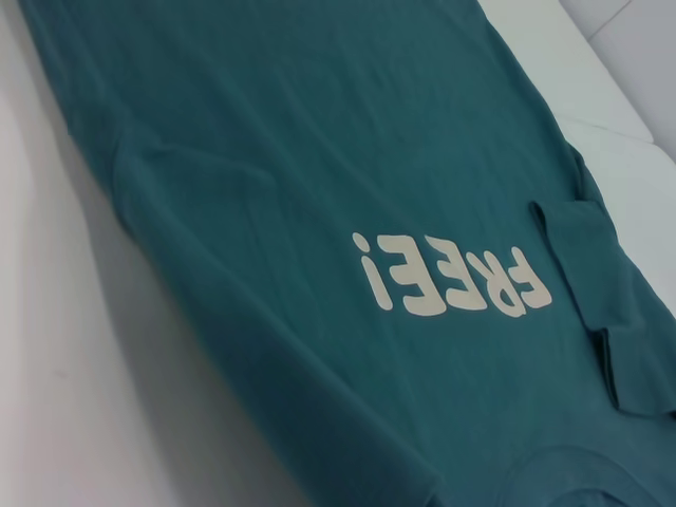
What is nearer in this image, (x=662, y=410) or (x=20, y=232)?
(x=20, y=232)

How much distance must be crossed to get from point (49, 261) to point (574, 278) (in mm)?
376

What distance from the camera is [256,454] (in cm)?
25.1

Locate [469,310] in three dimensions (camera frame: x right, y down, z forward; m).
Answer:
(0.082, 0.031, 0.383)

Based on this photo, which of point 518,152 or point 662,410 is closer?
point 662,410

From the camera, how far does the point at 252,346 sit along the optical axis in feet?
0.820

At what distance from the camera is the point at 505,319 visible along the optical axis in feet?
1.313

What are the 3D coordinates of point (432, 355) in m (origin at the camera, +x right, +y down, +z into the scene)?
(0.053, 0.051, 0.339)

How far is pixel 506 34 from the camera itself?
0.735 m

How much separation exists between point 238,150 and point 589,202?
1.193 ft

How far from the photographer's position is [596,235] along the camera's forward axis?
1.811ft

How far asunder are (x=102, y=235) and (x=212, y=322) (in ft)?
0.197

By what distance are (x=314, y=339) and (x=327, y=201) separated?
0.095 meters

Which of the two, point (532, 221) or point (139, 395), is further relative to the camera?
point (532, 221)

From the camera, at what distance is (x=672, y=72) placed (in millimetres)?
863

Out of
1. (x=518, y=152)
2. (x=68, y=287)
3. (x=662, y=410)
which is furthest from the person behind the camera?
(x=518, y=152)

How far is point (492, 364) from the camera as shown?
0.367m

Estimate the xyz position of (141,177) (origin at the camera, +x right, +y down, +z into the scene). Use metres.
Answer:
(-0.083, -0.035, 0.283)

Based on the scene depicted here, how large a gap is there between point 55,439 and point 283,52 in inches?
11.54

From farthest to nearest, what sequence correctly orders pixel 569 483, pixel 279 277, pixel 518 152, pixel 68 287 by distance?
pixel 518 152 > pixel 569 483 > pixel 279 277 > pixel 68 287

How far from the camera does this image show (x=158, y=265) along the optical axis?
0.262 meters

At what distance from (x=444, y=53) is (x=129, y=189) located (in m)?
0.394

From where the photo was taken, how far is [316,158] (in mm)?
376
